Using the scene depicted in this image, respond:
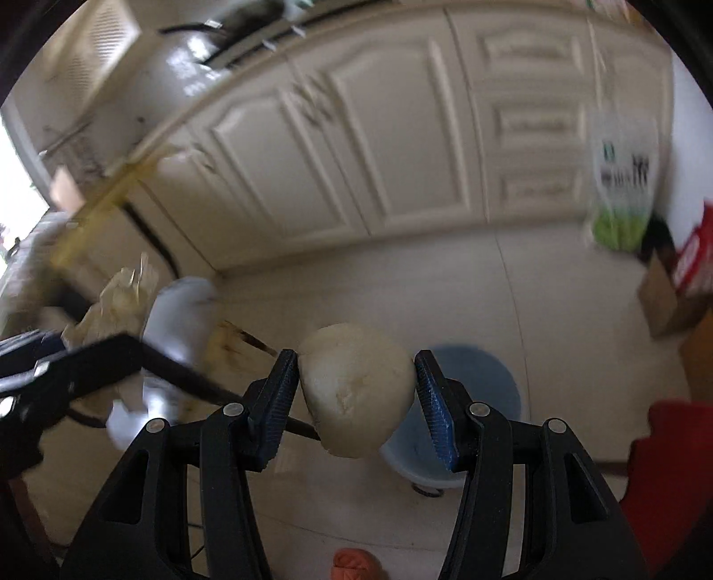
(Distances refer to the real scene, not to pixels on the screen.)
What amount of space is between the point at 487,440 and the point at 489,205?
91.7 centimetres

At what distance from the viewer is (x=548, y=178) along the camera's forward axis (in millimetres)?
677

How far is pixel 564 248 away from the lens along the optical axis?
743mm

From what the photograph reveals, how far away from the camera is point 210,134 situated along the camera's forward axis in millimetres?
694

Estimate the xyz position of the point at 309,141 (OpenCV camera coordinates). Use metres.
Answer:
(-0.134, -0.426, 0.718)

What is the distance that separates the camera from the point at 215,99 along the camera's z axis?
59.9 centimetres

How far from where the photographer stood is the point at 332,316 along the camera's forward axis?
0.931 m

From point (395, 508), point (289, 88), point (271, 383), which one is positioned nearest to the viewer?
point (271, 383)

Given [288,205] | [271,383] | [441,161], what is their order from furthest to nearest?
[288,205] → [441,161] → [271,383]

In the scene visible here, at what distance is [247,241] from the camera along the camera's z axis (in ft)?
3.587

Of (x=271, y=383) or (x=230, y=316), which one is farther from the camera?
(x=230, y=316)

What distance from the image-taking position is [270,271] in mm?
1207

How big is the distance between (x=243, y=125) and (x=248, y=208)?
340mm

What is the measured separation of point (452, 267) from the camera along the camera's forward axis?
876mm

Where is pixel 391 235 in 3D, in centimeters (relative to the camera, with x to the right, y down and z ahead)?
(13.4, -18.7, 98.9)

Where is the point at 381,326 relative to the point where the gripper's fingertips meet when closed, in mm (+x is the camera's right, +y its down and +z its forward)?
(81, 86, 714)

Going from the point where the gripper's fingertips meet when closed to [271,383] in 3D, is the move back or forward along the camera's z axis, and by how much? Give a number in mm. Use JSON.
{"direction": "back", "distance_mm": 38}

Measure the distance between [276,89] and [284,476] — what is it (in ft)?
3.523

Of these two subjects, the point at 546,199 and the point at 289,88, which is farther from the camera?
the point at 546,199

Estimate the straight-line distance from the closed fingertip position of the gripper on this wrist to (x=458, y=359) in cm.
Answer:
43.4

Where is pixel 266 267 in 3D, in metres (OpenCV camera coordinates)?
(-0.409, -0.090, 1.221)

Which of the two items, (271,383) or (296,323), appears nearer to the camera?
(271,383)

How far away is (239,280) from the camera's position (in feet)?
4.129

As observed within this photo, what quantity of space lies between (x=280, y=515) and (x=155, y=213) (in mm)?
1203

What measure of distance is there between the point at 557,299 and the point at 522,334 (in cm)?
17.1

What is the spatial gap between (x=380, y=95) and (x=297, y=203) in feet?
1.528

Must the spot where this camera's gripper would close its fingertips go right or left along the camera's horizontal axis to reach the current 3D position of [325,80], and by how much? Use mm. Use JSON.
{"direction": "left", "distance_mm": 77}
